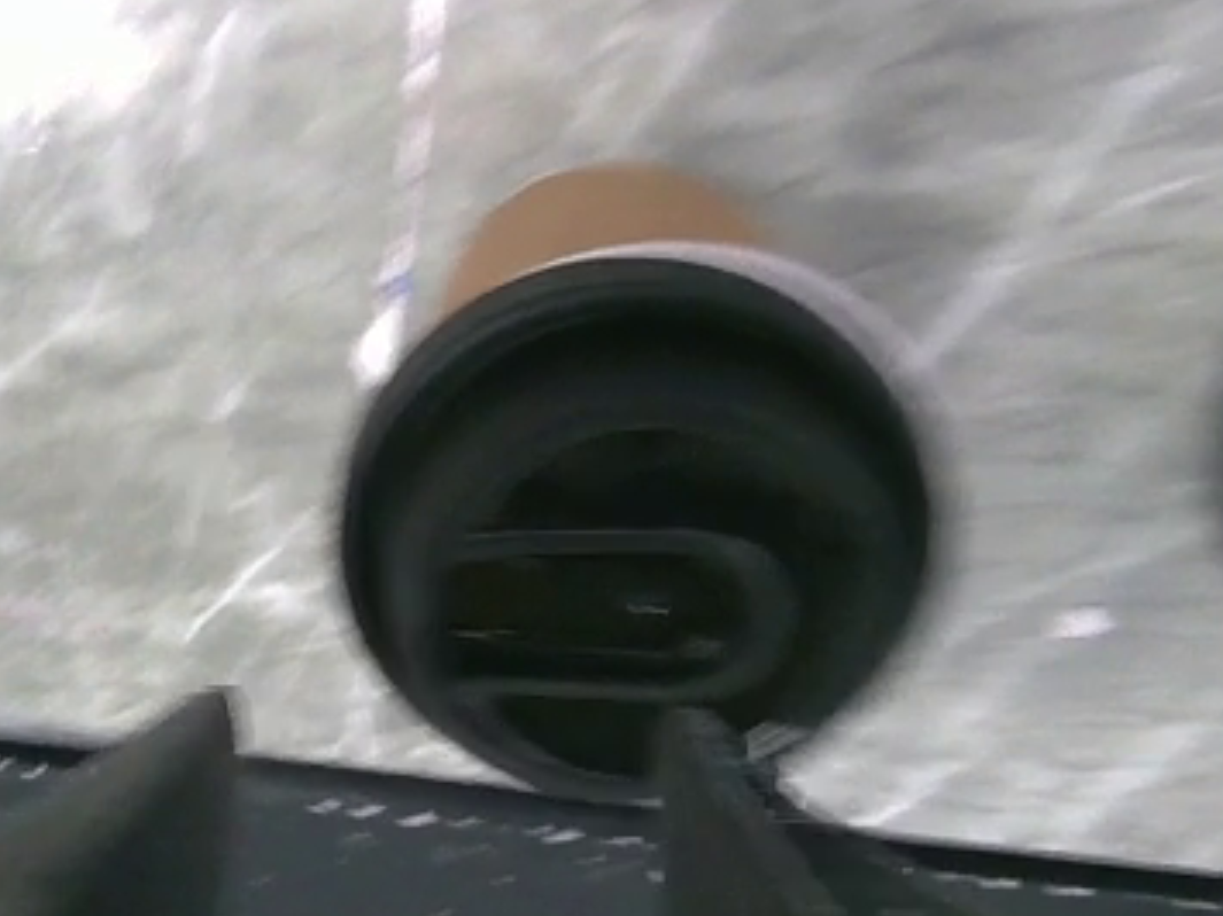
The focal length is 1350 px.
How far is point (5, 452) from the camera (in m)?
0.296
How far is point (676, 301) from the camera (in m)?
0.173
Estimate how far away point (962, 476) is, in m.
0.299
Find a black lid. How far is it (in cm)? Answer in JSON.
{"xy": [635, 494], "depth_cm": 17.7}
